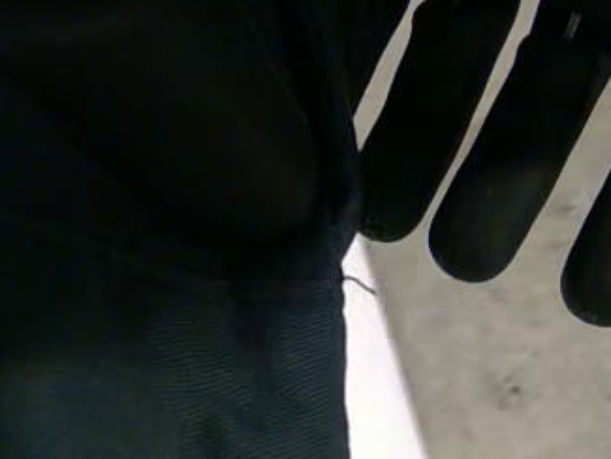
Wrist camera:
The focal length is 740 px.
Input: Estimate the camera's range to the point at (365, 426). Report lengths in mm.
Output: 428 mm, roughly.
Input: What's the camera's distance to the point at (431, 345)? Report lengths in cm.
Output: It's 54.3 cm away.
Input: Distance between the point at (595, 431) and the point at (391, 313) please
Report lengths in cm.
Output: Around 17.1 cm, point to point.
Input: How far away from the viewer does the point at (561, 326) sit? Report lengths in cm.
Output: Around 50.7 cm.
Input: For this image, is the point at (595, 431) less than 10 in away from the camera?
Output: No.
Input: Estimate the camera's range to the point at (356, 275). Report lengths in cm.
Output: Around 53.2 cm.
